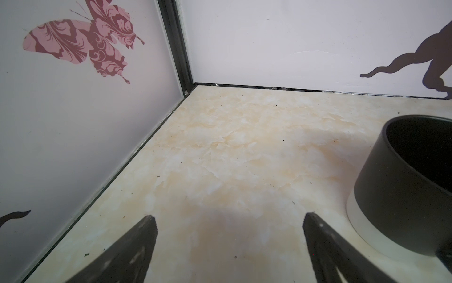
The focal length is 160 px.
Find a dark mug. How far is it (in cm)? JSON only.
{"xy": [399, 203], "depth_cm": 12.0}
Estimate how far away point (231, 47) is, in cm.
42.0
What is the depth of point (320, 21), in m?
0.34
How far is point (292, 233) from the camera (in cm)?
17.4
